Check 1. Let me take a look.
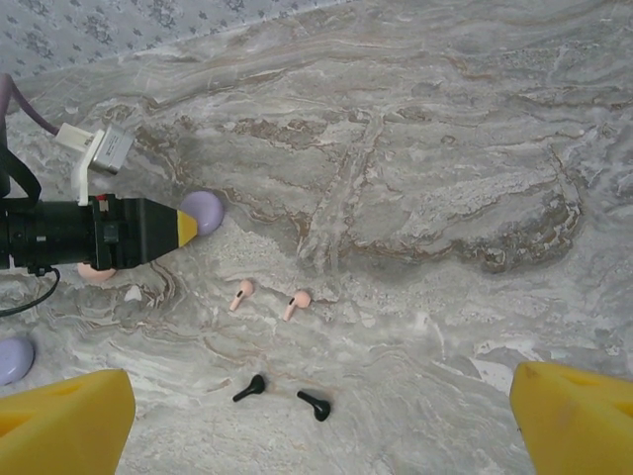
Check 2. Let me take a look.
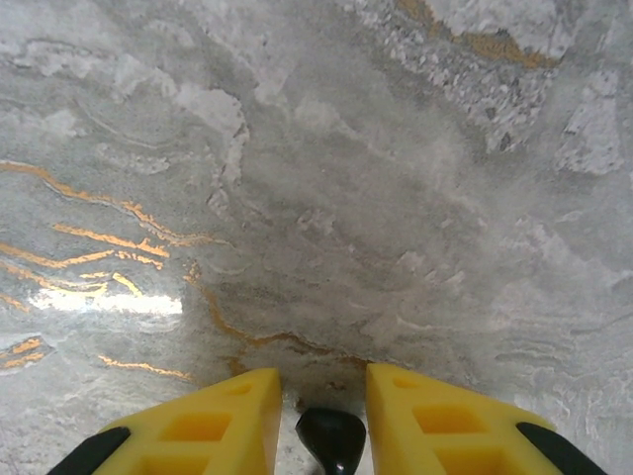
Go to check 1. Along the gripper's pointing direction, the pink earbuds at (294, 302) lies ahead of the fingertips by 9 in.
